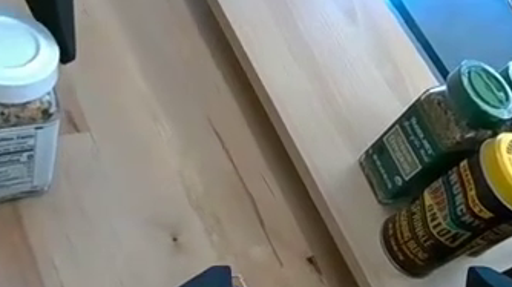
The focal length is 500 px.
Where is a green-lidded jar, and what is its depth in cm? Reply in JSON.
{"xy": [465, 109], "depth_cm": 29.4}
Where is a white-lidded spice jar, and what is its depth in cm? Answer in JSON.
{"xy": [0, 51], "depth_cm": 21.2}
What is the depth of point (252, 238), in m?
0.355
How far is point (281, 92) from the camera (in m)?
0.373
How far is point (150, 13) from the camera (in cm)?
41.4
